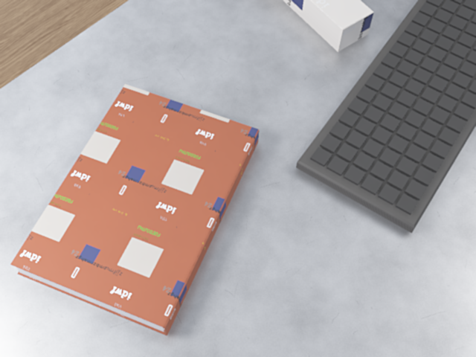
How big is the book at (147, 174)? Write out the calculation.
Physical span ≈ 22.1 cm
Opposite edges: (87, 302), (181, 103)
Span in the image = √((181 - 87)² + (302 - 103)²) = 220 px
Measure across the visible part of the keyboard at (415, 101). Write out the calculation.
Physical span ≈ 12.9 cm
Opposite edges: (365, 71), (470, 134)
Span in the image = √((470 - 365)² + (134 - 71)²) = 122 px
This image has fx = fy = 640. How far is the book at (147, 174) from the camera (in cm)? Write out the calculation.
Distance from the camera = focal length × physical span / span in the image = 640 × 22.1 / 220 = 64.3 cm
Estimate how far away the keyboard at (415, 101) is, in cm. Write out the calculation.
Distance from the camera = focal length × physical span / span in the image = 640 × 12.9 / 122 = 67.7 cm
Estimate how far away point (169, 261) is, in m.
0.57
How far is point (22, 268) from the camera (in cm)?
56.3
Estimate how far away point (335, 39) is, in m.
0.72
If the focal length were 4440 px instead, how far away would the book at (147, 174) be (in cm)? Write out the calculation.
Distance from the camera = focal length × physical span / span in the image = 4440 × 22.1 / 220 = 446.0 cm
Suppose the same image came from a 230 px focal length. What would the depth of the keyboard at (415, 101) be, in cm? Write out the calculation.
Distance from the camera = focal length × physical span / span in the image = 230 × 12.9 / 122 = 24.3 cm
